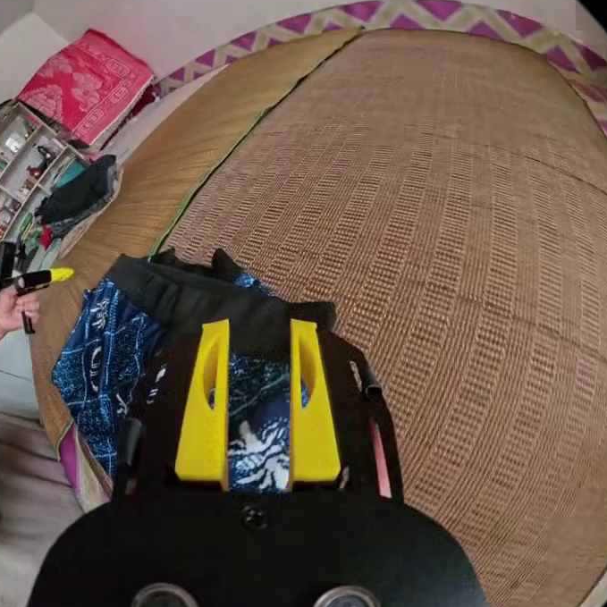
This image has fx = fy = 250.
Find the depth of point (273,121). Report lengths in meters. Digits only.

0.494

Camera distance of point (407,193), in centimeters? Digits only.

29.3

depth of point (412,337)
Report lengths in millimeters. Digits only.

221

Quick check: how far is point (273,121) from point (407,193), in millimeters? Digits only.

391

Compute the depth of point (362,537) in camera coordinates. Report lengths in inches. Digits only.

1.5

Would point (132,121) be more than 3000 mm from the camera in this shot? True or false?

False.

